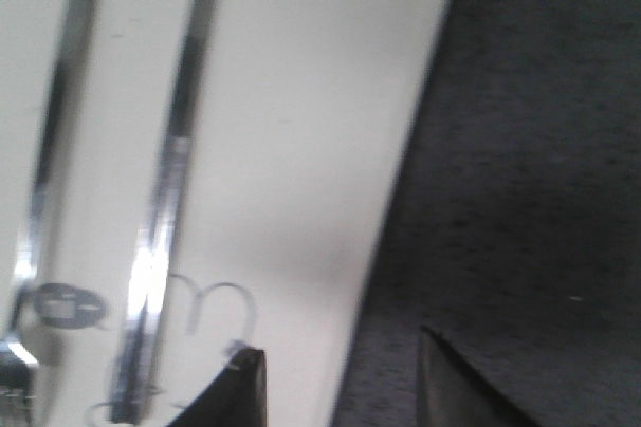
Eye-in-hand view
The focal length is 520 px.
> If this picture were rotated 90 degrees counterclockwise, which of the fork near (x=19, y=367) or the thin shiny utensil handle near (x=146, y=291) would be further left?
The thin shiny utensil handle.
> The gripper is over the fork near (x=19, y=367) and must go to the thin shiny utensil handle near (x=146, y=291). Which way across the image should it move, right or left?
Right.
> With the origin at the fork near (x=19, y=367) and x increasing to the right in the image, is the thin shiny utensil handle near (x=146, y=291)'s x coordinate negative or positive?
Positive.
